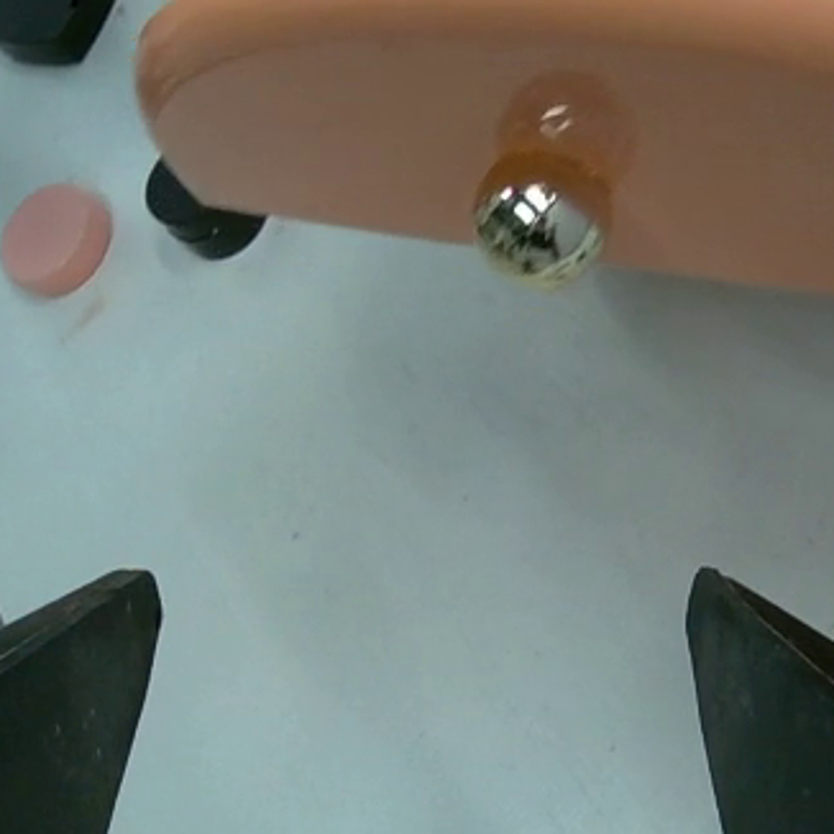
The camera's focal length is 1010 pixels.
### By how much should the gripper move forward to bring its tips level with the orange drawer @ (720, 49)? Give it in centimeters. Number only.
4

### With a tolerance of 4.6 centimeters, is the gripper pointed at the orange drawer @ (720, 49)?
no

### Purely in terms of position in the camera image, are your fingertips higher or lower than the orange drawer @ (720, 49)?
lower

